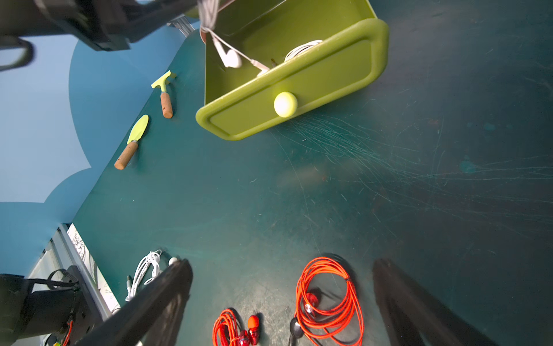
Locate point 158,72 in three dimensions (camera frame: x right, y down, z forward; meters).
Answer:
(-0.415, -0.305, 0.686)

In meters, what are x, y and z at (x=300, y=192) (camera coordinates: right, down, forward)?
(0.034, 0.034, 0.264)

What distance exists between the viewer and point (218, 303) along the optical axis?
253mm

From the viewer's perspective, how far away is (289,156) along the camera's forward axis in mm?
296

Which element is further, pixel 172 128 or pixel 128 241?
pixel 172 128

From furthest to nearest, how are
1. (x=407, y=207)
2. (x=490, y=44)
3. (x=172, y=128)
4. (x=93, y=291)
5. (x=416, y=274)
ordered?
(x=172, y=128), (x=93, y=291), (x=490, y=44), (x=407, y=207), (x=416, y=274)

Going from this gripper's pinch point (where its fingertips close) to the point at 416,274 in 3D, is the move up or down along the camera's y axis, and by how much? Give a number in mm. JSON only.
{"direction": "down", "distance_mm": 44}

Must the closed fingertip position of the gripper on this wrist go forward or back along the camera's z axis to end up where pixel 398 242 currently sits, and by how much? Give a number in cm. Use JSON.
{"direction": "forward", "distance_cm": 9.9}

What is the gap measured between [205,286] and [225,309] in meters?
0.047

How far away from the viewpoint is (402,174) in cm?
21.6

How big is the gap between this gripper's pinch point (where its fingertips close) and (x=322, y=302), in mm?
145

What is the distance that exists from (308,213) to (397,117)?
15.9 centimetres

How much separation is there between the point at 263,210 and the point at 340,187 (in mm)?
111

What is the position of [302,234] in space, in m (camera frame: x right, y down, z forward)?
(0.033, 0.080, 0.240)

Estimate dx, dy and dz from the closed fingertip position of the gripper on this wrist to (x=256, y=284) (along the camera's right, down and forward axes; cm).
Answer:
(-2.4, 8.8, 14.5)

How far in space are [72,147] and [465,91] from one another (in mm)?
877

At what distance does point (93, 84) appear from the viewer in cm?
57.2

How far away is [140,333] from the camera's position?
0.064 meters

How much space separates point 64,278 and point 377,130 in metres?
0.639

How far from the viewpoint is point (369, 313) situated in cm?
18.2

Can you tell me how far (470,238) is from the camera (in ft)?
0.565

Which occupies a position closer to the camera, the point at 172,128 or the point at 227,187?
the point at 227,187

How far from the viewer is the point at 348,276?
20.1 cm

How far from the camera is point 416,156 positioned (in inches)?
8.56

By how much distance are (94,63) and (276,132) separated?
0.629 metres

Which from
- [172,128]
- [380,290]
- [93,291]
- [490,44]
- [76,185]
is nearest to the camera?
[380,290]

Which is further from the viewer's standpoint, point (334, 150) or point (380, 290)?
point (334, 150)
